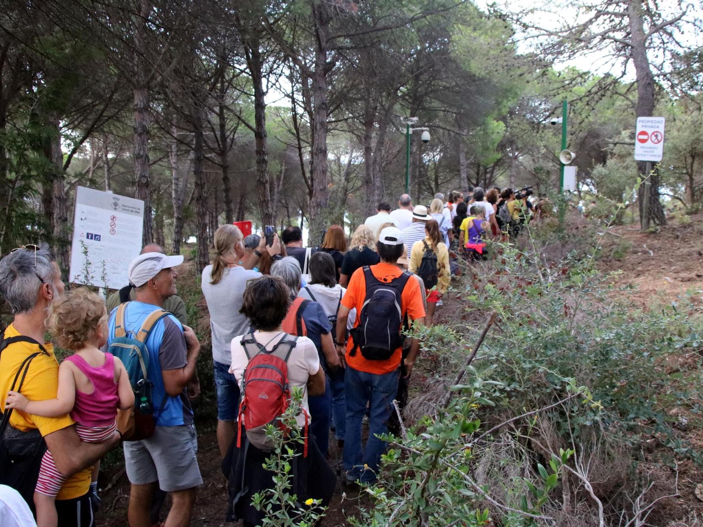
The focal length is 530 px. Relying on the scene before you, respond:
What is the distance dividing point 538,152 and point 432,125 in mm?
17108

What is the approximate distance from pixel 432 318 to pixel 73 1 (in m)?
4.52

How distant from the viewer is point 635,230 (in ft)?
41.1

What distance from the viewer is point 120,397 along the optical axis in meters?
2.59

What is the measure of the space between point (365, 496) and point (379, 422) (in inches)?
21.2

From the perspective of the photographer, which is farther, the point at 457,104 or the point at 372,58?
the point at 457,104

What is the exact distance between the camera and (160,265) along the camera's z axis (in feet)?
10.2

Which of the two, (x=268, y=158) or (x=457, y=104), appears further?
(x=268, y=158)

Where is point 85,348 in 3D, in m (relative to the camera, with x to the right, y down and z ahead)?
(-1.26, 0.40, 2.54)

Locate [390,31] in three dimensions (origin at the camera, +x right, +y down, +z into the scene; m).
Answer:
(0.82, -4.85, 11.12)

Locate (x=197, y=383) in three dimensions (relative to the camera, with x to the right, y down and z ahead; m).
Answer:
(-0.97, 0.75, 3.35)

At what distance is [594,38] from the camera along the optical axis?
11280mm

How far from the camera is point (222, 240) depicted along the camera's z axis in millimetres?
3840

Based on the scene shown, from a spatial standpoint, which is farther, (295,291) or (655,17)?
(655,17)

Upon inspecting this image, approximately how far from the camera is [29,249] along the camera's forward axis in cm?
273

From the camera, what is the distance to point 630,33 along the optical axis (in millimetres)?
11436

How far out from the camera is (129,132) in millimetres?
13728

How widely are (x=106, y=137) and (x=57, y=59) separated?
8.97 m

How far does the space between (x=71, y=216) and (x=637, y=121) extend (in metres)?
23.1

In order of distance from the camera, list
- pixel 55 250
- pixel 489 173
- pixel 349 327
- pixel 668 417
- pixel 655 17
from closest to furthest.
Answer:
pixel 668 417 → pixel 349 327 → pixel 55 250 → pixel 655 17 → pixel 489 173

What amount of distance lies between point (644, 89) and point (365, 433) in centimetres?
1025

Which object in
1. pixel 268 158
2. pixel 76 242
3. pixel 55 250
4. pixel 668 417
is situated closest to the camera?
pixel 668 417

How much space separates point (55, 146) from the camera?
8892mm
